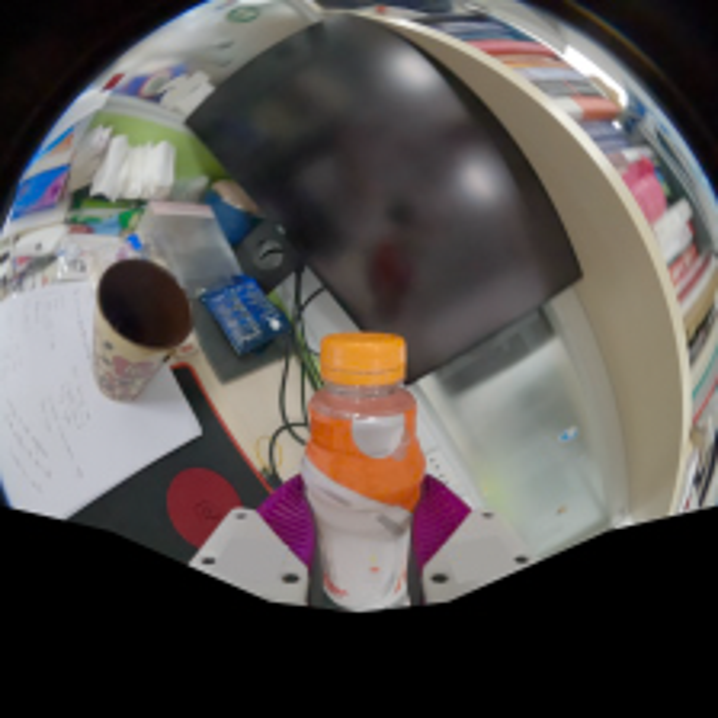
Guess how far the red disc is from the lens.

0.211 meters

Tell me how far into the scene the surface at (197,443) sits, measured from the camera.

0.244 meters

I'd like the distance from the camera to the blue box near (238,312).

0.357 meters

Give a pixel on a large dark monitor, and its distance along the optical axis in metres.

(386,161), 0.268 meters

